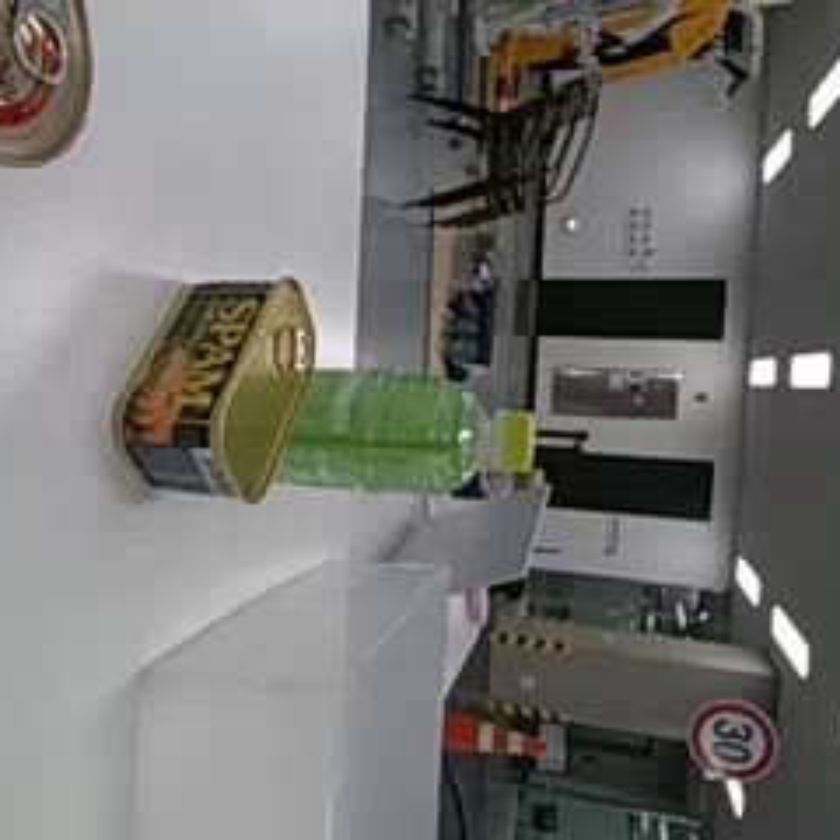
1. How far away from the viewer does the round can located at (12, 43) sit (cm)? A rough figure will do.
20
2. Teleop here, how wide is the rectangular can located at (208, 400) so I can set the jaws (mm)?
71
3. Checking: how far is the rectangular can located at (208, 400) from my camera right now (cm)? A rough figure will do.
29
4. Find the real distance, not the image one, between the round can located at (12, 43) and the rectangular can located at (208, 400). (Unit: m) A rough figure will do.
0.14
